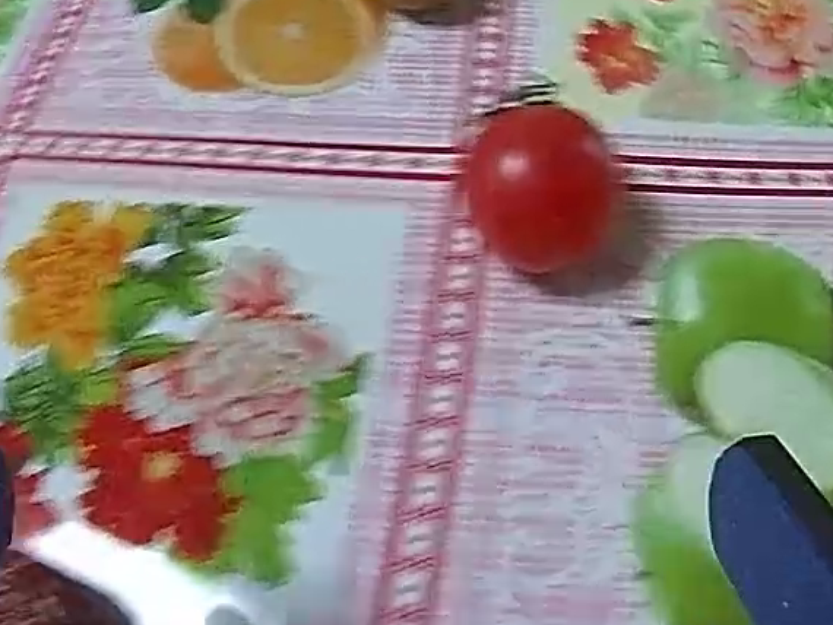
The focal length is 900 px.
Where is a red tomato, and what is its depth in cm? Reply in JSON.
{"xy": [538, 183], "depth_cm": 16.6}
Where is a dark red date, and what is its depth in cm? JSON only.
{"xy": [48, 622], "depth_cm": 13.3}
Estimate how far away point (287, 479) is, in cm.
16.1
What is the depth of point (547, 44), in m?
0.221
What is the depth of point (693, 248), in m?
0.179
